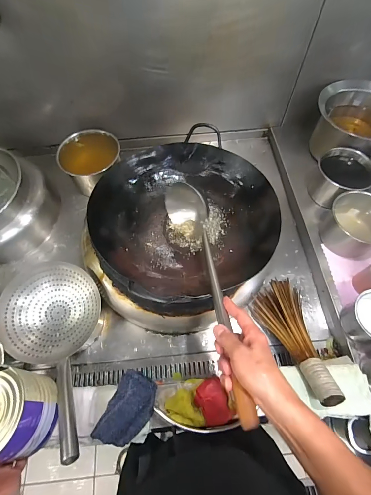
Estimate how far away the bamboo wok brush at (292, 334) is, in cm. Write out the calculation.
Edges: (262, 290), (345, 399)
Real size across the line of sight ≈ 32.2 cm
Apparent size = √((345 − 262)² + (399 − 290)²) = 137 px
Focal length ≈ 260 px
Depth = focal length × real size ÷ apparent size = 260 × 32.2 ÷ 137 = 61.1 cm
